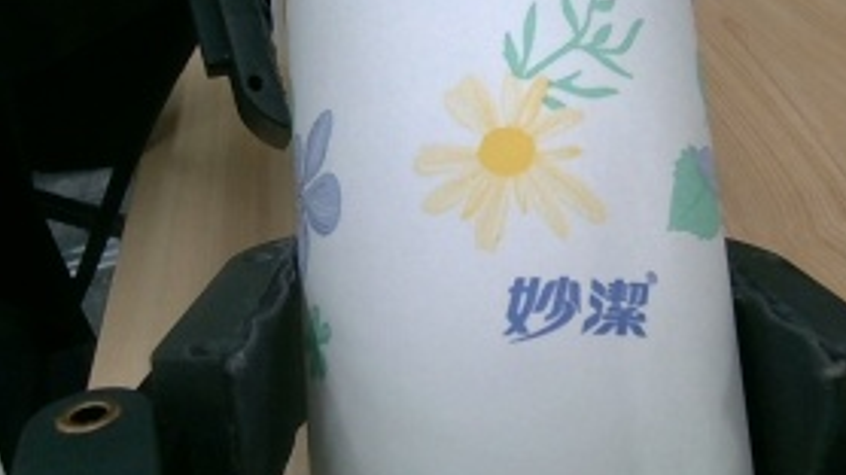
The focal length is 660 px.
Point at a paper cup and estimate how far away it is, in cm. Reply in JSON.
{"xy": [524, 394], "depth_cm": 7.0}
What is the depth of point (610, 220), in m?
0.07
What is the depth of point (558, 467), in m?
0.07
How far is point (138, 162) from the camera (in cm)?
39.3
